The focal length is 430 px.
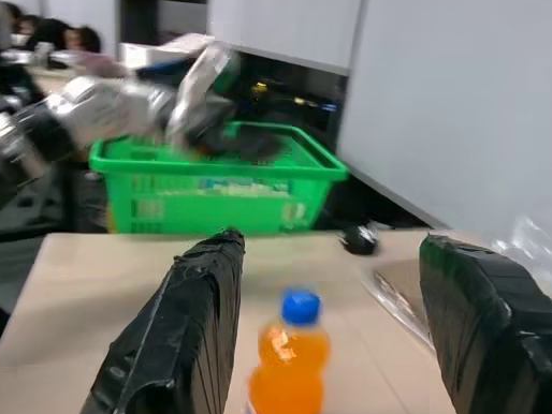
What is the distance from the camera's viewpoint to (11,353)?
42.2 centimetres

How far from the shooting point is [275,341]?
302mm

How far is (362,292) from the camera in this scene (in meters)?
0.586

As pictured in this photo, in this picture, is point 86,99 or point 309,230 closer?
point 86,99

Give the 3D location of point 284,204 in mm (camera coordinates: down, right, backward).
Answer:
(-4, 15, -726)

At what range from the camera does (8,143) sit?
371 mm

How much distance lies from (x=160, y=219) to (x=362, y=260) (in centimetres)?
33.1

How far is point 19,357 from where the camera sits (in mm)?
417

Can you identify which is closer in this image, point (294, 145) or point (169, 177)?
point (169, 177)

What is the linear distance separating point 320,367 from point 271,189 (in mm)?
442

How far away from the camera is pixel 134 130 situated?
1.494ft

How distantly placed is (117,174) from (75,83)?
22.4 centimetres

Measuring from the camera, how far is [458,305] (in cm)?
7.7

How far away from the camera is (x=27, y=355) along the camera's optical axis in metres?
0.421

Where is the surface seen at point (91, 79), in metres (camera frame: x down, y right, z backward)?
(-0.129, -0.185, -0.431)

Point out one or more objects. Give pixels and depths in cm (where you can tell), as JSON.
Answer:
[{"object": "bottle", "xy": [287, 383], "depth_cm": 29.5}, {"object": "basket", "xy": [218, 186]}]

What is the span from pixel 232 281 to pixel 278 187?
62.8cm
